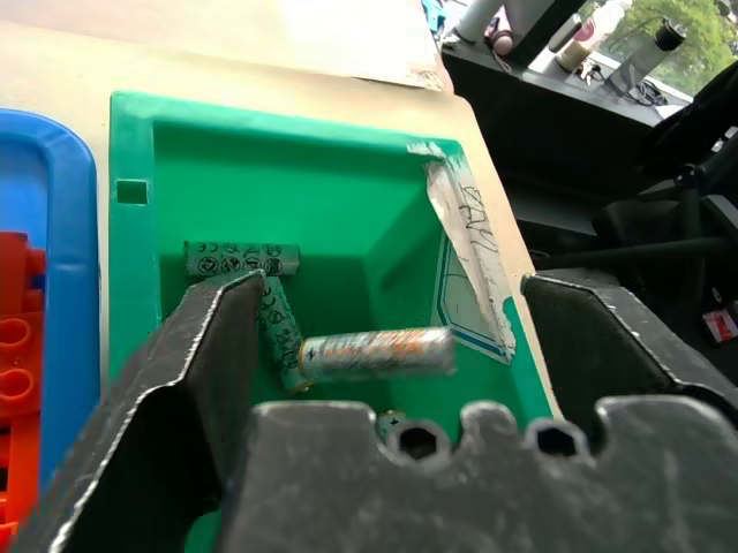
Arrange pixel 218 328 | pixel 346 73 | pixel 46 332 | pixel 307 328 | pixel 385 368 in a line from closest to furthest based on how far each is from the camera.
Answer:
pixel 218 328 < pixel 46 332 < pixel 385 368 < pixel 307 328 < pixel 346 73

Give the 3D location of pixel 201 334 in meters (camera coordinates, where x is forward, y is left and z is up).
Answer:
(0.064, 0.023, -0.008)

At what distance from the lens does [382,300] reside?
0.773 feet

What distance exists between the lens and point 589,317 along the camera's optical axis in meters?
0.08

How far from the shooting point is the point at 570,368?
0.279 feet

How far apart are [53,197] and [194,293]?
0.285 ft

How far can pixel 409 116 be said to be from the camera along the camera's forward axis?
0.34 m

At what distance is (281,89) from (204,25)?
0.06 metres

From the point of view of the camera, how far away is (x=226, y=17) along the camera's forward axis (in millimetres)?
297

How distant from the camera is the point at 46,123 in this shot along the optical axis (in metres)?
0.14

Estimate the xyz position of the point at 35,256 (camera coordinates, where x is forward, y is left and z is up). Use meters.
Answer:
(0.152, 0.111, 0.007)

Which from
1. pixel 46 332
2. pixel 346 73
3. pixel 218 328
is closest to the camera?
pixel 218 328

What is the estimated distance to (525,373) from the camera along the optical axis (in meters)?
0.16

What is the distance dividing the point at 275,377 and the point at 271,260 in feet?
0.17

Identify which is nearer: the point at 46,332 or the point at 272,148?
the point at 46,332

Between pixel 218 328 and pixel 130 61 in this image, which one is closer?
pixel 218 328

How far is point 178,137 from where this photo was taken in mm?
151

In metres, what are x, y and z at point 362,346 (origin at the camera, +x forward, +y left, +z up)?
(0.165, 0.000, -0.025)

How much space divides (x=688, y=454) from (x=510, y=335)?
123 millimetres

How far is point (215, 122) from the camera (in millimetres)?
153

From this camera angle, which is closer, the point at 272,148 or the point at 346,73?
the point at 272,148

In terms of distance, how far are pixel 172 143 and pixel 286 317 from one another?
0.285ft

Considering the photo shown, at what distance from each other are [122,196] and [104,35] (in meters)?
0.18
